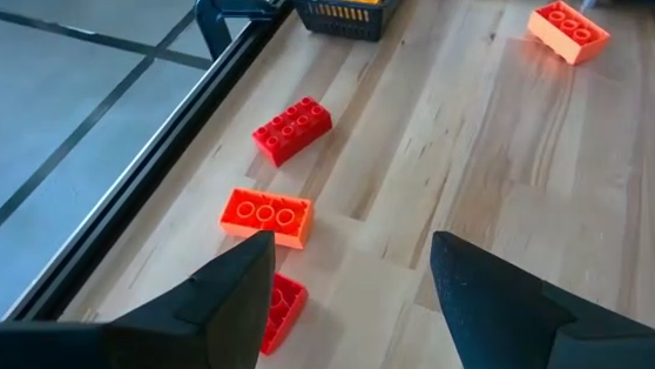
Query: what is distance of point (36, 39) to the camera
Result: about 2255 mm
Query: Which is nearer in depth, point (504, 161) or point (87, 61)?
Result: point (504, 161)
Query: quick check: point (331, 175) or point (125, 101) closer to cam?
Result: point (331, 175)
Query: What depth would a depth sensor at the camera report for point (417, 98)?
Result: about 353 mm
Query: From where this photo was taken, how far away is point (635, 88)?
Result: about 324 mm
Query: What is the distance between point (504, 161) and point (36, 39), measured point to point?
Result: about 2849 mm
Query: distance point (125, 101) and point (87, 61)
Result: about 498 mm
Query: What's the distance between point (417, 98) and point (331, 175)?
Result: about 113 mm
